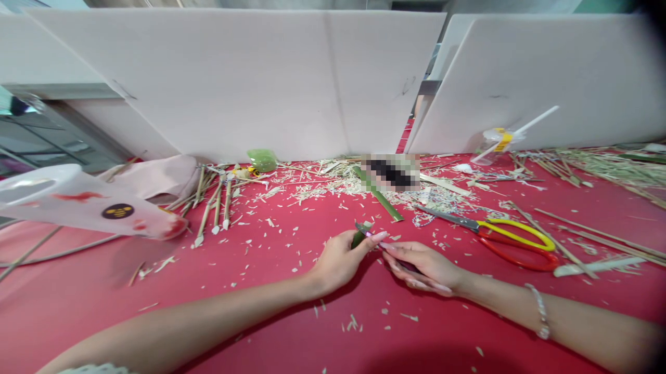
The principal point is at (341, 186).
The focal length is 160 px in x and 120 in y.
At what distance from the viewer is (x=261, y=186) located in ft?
1.423

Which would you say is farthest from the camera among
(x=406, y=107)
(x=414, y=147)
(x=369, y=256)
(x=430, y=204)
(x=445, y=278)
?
(x=414, y=147)

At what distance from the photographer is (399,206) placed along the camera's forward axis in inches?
14.63

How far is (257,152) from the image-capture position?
471 millimetres

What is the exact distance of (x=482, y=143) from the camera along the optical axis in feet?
1.729

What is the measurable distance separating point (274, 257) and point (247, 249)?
55mm

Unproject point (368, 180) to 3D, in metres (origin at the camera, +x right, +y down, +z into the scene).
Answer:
(0.080, -0.022, 0.492)

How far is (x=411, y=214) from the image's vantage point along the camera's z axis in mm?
351

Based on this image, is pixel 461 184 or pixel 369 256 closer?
pixel 369 256

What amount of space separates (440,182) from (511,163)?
12.28 inches

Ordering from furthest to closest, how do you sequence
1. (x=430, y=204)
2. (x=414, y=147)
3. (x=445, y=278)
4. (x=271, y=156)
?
(x=414, y=147) → (x=271, y=156) → (x=430, y=204) → (x=445, y=278)

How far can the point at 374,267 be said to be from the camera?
0.843 feet

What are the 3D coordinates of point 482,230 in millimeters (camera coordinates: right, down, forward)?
(270, 113, 314)

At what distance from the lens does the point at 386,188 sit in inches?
17.84

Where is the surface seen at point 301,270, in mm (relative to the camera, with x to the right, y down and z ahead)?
(-64, 176, 256)

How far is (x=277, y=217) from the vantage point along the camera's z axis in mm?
348

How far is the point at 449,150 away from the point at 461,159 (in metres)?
0.060

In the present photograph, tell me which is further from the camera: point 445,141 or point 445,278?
point 445,141

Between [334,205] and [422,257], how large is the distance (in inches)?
8.40

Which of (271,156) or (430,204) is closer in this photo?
(430,204)

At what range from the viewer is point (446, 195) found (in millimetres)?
399

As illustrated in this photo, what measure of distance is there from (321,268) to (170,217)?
303 mm

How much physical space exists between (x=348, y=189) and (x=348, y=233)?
191mm
